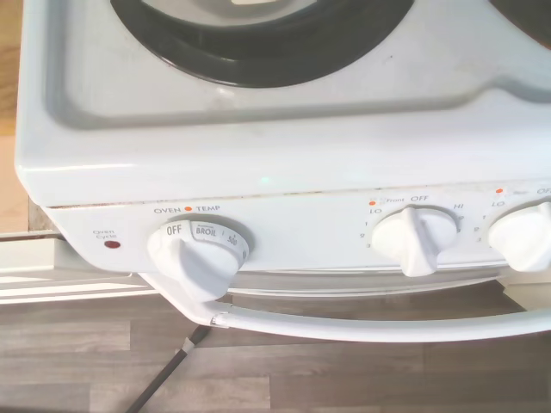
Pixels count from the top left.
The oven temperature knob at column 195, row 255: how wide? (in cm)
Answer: around 5.5 cm
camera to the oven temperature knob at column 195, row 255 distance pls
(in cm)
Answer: around 29.7 cm
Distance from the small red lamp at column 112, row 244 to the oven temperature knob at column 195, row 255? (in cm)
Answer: around 6.3 cm
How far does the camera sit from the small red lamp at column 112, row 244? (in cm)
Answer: around 32.5 cm
